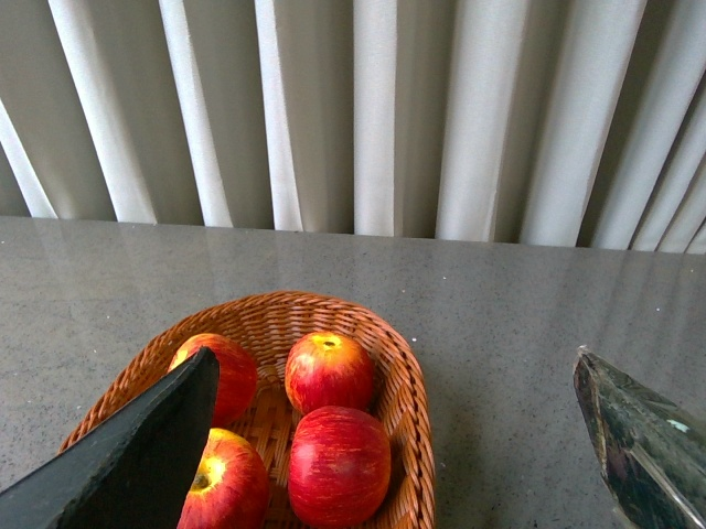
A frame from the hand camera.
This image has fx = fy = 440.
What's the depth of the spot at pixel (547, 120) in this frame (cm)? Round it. Estimated at 60 centimetres.
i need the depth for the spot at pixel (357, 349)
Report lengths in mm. Roughly 354 millimetres from the viewpoint.
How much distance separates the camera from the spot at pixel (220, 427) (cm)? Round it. Around 34 centimetres.
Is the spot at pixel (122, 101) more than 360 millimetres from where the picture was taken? yes
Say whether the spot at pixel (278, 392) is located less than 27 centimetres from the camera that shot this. no
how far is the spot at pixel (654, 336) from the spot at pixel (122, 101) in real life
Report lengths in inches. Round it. About 30 inches.
